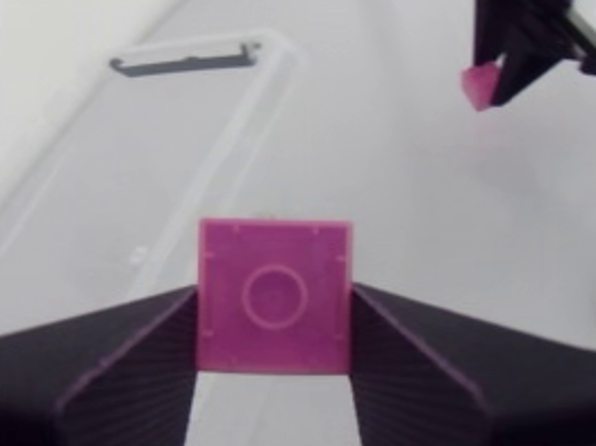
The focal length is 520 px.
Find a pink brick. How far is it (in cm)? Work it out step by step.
Location: (271, 262)
Opposite edges: (272, 372), (275, 222)
Span in pixels = √((275 − 272)² + (372 − 222)²) = 150 px
Real span ≈ 3.1 cm
Depth = focal length × real span / span in pixels = 520 × 3.1 / 150 = 10.7 cm
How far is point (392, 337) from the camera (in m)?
0.073
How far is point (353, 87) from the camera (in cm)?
52.0
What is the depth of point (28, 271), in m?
0.494
